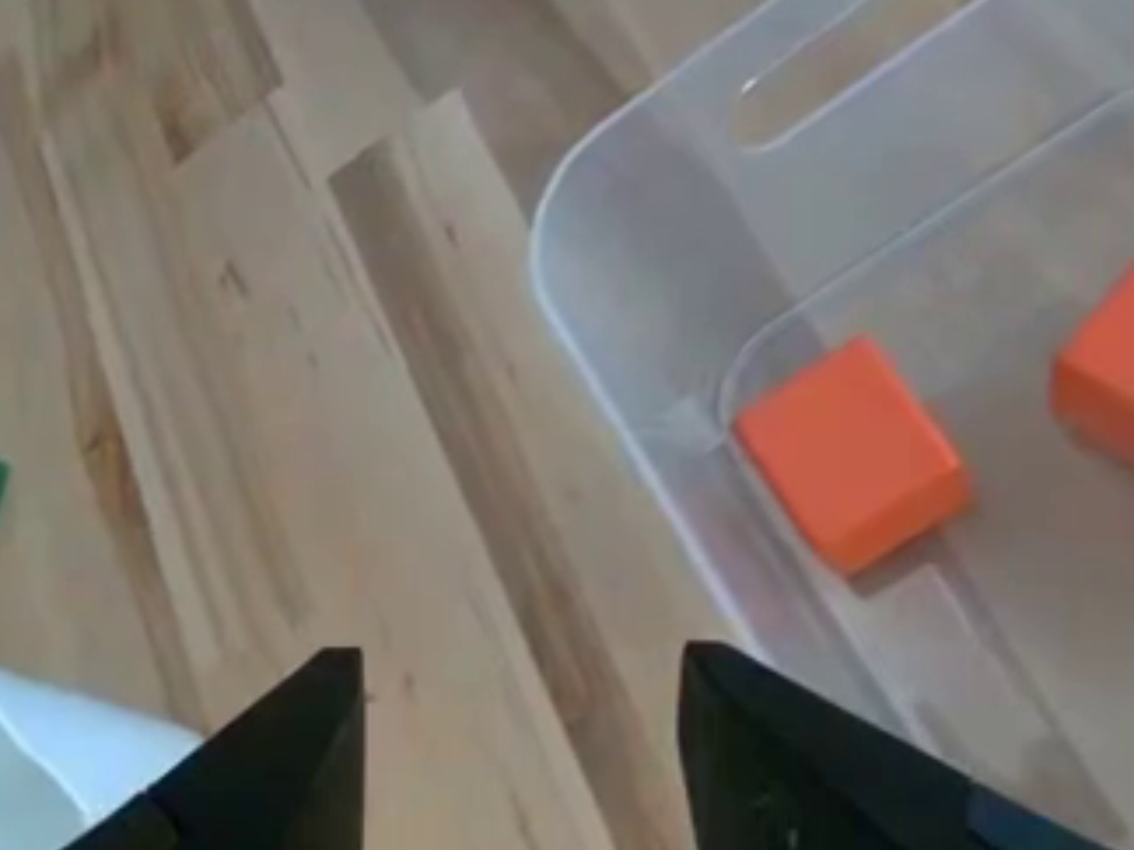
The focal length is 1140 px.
* **true width of the orange block at (852,456) (centimetres):** 2.9
* **camera-to-orange block at (852,456) distance (centimetres):** 20.3
